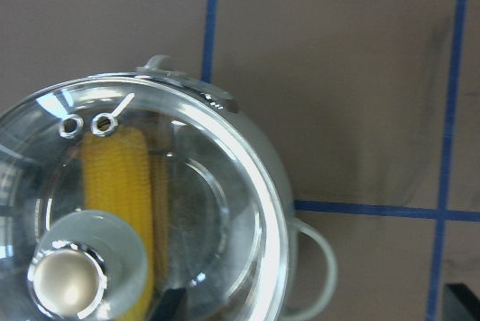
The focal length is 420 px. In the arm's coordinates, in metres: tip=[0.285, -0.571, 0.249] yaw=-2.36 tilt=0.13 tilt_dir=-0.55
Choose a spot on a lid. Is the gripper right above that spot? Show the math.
Lid: at (131, 195)
Going straight down, the gripper lands at: (302, 208)
Error right in the image ≈ -0.130 m
Error up in the image ≈ 0.024 m
Image right, in the arm's axes = (cos(yaw), sin(yaw)) = (cos(-2.36), sin(-2.36)) = (-0.710, -0.704)
Image up, in the arm's axes = (-sin(yaw), cos(yaw)) = (0.704, -0.710)
Move = error right · image right + error up · image up = -0.130 · (-0.710, -0.704) + 0.024 · (0.704, -0.710) = (0.109, 0.074) m
New position = tip + move = (0.285, -0.571) + (0.109, 0.074) = (0.394, -0.497) m
Distance to move = √(0.109² + 0.074²) = 0.132 m
Lined up (within 0.02 m)? 0.132 ≥ 0.02, so no
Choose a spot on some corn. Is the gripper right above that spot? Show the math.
Corn: at (115, 159)
Going straight down, the gripper lands at: (302, 208)
Error right in the image ≈ -0.141 m
Error up in the image ≈ 0.051 m
Image right, in the arm's axes = (cos(yaw), sin(yaw)) = (cos(-2.36), sin(-2.36)) = (-0.710, -0.704)
Image up, in the arm's axes = (-sin(yaw), cos(yaw)) = (0.704, -0.710)
Move = error right · image right + error up · image up = -0.141 · (-0.710, -0.704) + 0.051 · (0.704, -0.710) = (0.136, 0.063) m
New position = tip + move = (0.285, -0.571) + (0.136, 0.063) = (0.421, -0.508) m
Distance to move = √(0.136² + 0.063²) = 0.150 m
Lined up (within 0.02 m)? 0.150 ≥ 0.02, so no
